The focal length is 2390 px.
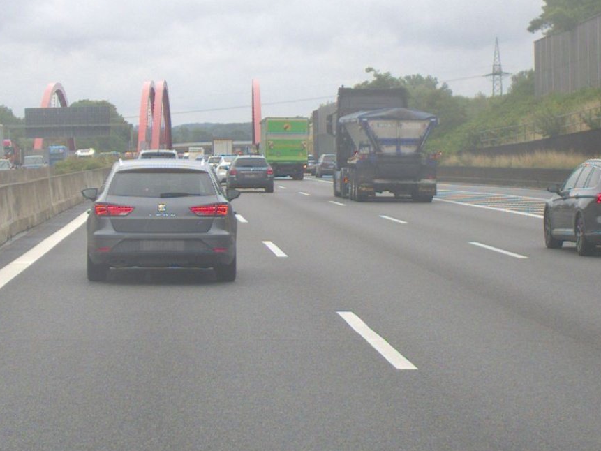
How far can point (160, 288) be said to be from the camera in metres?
25.9

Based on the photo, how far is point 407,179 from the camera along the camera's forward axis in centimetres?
7371

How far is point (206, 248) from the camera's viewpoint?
25.0 m

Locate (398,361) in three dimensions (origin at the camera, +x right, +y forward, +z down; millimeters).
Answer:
(713, 17488, 983)

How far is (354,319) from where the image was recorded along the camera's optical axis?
21976mm

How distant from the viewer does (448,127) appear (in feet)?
241

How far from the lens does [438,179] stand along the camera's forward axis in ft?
242

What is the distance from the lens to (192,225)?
996 inches

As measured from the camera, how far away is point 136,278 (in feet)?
92.4

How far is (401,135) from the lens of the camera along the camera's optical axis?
73.5 meters
